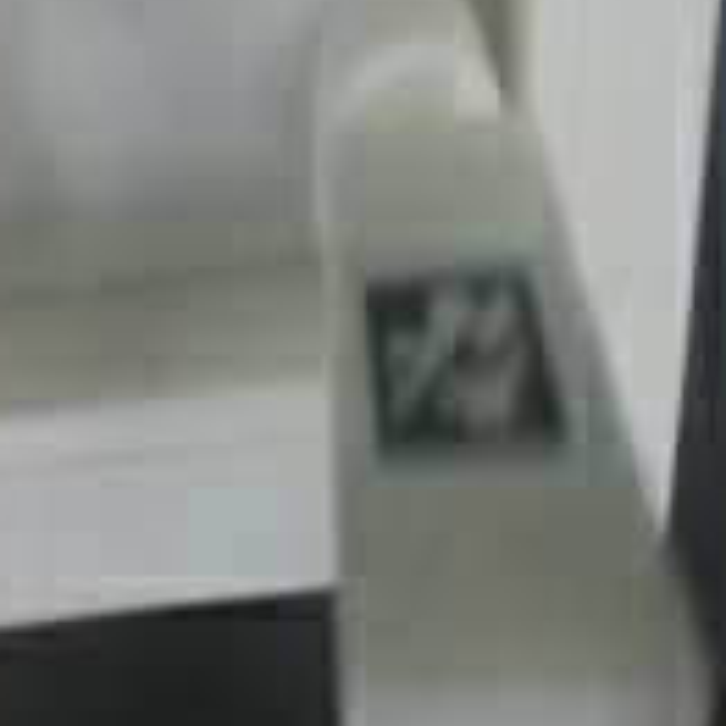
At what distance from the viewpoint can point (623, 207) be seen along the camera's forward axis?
0.150 metres

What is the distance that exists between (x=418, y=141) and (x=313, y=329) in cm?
4.7

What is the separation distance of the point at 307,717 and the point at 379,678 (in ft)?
0.470

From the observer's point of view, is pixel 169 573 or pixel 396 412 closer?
pixel 396 412

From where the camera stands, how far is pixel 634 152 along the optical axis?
0.147 m

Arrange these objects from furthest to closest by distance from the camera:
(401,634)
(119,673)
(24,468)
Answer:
(119,673) → (24,468) → (401,634)

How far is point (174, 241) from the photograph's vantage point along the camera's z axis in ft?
0.562

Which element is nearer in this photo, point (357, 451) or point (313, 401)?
point (357, 451)

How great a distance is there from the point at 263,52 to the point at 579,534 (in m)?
0.094

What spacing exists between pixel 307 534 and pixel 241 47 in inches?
2.08

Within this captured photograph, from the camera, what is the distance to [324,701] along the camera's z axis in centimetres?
21.6

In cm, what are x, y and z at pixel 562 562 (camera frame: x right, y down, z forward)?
(1.9, 1.0, 8.5)

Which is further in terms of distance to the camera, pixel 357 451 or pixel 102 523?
pixel 102 523

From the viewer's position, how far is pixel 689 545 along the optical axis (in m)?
0.208

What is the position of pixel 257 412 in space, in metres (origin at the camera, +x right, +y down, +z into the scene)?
(-0.019, 0.005, 0.156)

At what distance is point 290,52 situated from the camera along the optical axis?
6.37 inches

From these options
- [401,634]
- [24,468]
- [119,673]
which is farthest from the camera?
[119,673]

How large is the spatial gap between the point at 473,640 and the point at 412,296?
0.031 m

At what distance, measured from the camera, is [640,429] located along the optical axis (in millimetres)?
164

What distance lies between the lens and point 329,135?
13.8cm

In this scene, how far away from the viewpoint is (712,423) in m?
0.198

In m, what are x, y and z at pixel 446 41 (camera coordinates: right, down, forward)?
(0.013, -0.028, 0.138)
